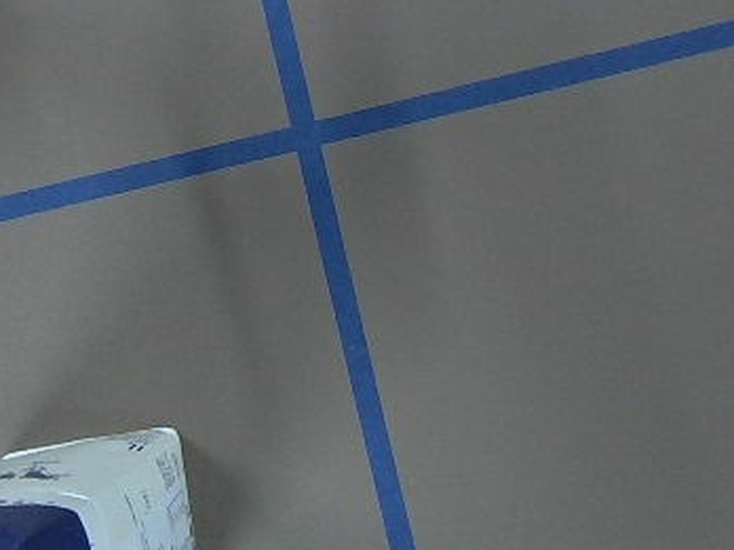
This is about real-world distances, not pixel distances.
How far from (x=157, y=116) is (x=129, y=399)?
11.6 centimetres

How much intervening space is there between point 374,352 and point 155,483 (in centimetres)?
9.9

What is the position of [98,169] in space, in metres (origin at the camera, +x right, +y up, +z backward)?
(-0.110, 0.043, -0.401)

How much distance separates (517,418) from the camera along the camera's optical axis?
15.49 inches

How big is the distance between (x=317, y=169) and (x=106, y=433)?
13.9 centimetres

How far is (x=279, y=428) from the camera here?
0.40 metres

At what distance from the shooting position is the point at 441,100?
391 millimetres

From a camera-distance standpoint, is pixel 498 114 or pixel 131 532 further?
pixel 498 114

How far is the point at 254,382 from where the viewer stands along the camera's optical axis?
0.40 metres

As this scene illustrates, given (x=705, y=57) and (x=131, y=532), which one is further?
(x=705, y=57)

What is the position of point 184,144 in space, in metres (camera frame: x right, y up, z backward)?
(-0.074, 0.053, -0.398)

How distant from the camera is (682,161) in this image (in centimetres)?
38.5

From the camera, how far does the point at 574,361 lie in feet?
1.28

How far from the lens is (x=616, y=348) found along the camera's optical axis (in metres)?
0.39

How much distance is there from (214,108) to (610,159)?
6.31 inches

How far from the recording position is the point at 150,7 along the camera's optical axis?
0.40m

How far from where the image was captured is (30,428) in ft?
1.34

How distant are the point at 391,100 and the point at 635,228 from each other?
0.361 feet

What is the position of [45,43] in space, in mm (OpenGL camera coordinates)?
(-131, 95, -401)

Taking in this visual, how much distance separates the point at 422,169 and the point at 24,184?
0.16 m
